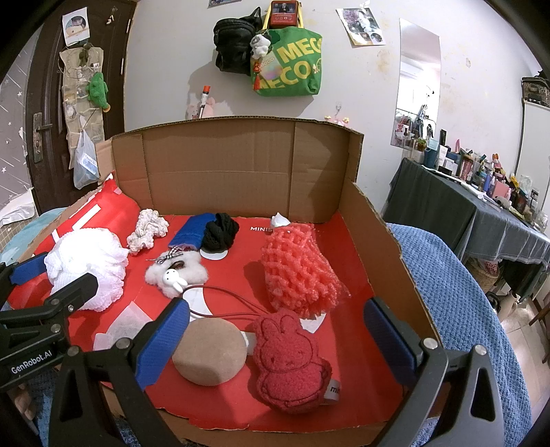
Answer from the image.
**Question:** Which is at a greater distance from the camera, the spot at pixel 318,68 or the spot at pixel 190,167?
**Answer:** The spot at pixel 318,68

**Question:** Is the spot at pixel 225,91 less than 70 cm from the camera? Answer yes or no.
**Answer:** No

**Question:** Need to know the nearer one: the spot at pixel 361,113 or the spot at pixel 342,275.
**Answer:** The spot at pixel 342,275

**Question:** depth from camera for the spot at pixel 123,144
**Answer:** Roughly 23.1 cm

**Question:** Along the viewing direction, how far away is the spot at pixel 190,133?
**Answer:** Roughly 22.9 cm

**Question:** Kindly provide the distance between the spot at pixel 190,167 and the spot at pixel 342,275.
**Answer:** Roughly 23.0 cm

